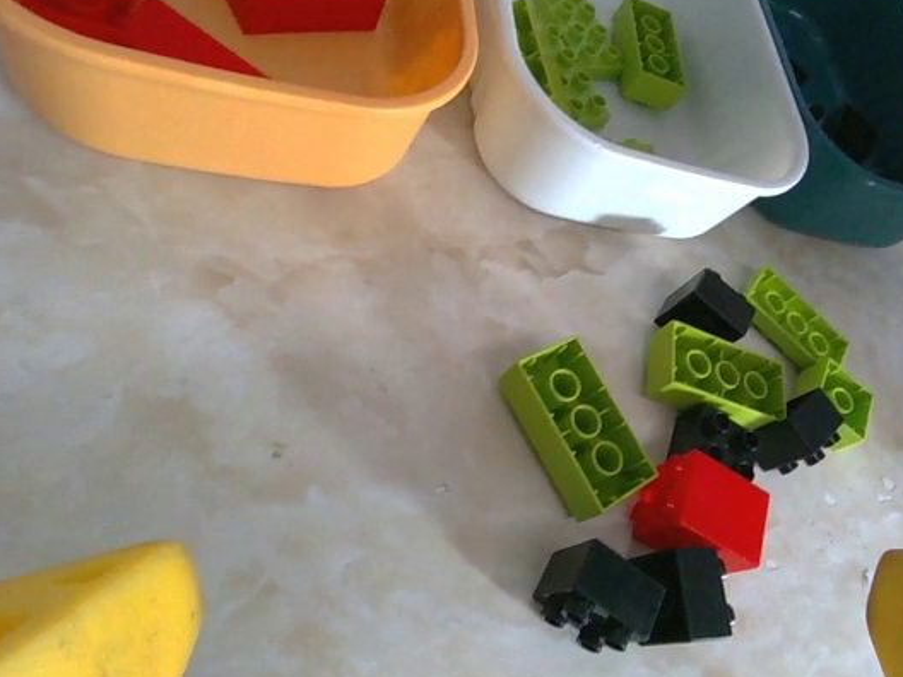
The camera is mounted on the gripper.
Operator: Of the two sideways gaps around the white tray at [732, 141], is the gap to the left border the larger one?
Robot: Yes.
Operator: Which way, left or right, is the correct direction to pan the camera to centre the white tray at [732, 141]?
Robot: Right.
